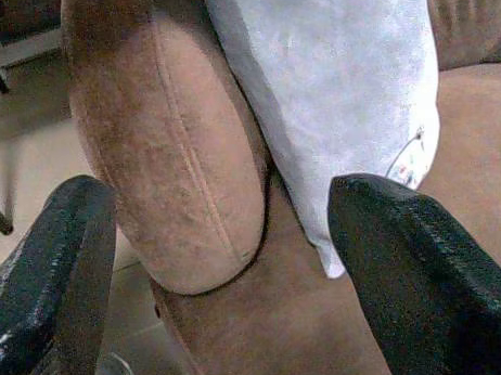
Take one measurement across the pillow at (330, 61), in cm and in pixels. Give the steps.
Physical span ≈ 15.6 cm
Edges: (245, 93), (430, 24)
Span in pixels = √((430 - 245)² + (93 - 24)²) = 197 px
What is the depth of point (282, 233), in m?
0.45
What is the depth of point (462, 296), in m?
0.06
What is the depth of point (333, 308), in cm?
39.0
